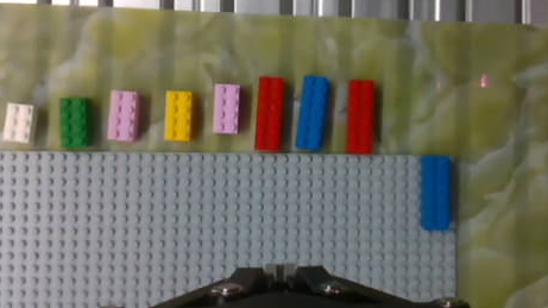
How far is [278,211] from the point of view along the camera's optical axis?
1.165 ft

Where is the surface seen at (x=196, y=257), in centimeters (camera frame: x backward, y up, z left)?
(-35.3, -6.7, 5.0)

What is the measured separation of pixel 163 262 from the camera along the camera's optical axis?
35.5 centimetres

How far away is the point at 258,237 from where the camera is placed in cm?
35.5

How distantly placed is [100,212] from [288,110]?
139 millimetres

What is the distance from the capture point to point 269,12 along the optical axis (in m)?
0.36

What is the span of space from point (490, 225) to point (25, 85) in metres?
0.32

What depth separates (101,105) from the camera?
354 mm

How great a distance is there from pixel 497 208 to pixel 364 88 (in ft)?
0.39

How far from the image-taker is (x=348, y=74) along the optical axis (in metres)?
0.36

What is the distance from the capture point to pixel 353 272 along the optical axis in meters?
0.36

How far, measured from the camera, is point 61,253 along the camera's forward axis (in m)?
0.35

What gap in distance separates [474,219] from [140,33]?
253 mm

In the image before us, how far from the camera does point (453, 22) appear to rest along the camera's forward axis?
0.36m

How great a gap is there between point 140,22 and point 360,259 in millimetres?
214

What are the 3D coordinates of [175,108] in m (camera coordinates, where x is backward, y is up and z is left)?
(-0.344, 0.029, 0.063)

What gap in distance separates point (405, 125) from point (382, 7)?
81 mm

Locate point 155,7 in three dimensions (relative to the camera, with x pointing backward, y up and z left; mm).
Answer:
(-356, 97, 79)
